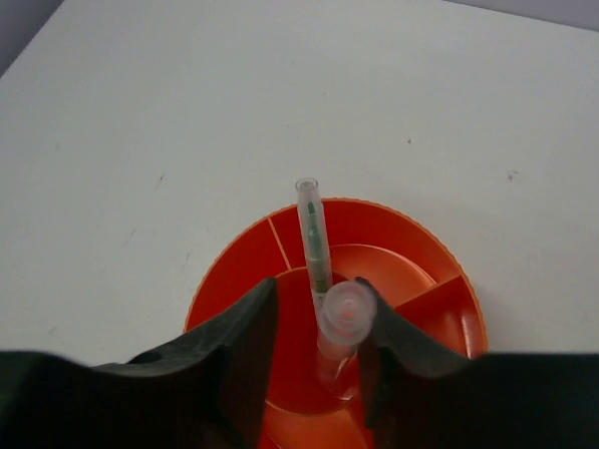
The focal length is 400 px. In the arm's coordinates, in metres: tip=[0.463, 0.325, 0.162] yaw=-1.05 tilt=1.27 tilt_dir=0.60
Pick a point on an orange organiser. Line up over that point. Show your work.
Orange organiser: at (315, 438)
Spot straight below the gripper: (369, 338)
Gap right in the picture ≈ -0.030 m
Gap up in the picture ≈ -0.061 m
Picture right, in the arm's axes = (cos(yaw), sin(yaw)) = (cos(-1.05), sin(-1.05)) = (0.498, -0.867)
Picture up, in the arm's axes = (-sin(yaw), cos(yaw)) = (0.867, 0.498)
Move = gap right × picture right + gap up × picture up = -0.030 × (0.498, -0.867) + (-0.061) × (0.867, 0.498) = (-0.068, -0.004) m
Goal = tip + move = (0.463, 0.325) + (-0.068, -0.004) = (0.395, 0.321) m
Distance to move = √((-0.068)² + (-0.004)²) = 0.068 m
Lined up already (within 0.02 m)? 0.068 ≥ 0.02, so no
